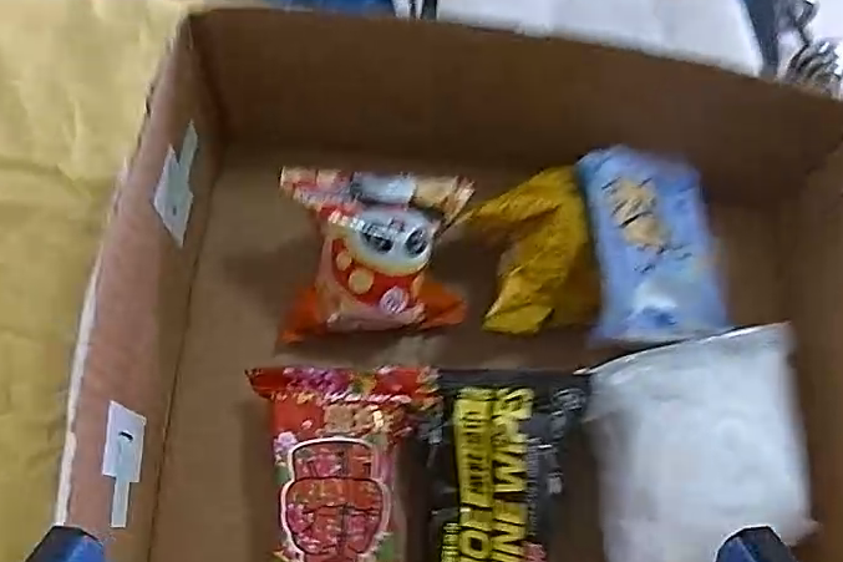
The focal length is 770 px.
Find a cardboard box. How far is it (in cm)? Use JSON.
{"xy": [142, 264], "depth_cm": 31.0}
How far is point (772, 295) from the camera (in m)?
0.397
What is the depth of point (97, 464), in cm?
27.1
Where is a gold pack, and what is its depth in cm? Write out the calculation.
Pixel: (541, 252)
Endpoints: (516, 185), (547, 331)
Span in pixels = √((547 − 516)² + (331 − 185)²) = 149 px
True span ≈ 7.1 cm
Depth = focal length × true span / span in pixels = 770 × 7.1 / 149 = 36.7 cm
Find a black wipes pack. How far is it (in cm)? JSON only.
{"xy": [503, 501], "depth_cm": 32.4}
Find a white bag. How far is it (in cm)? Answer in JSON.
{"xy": [702, 451], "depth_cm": 30.9}
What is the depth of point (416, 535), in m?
0.330
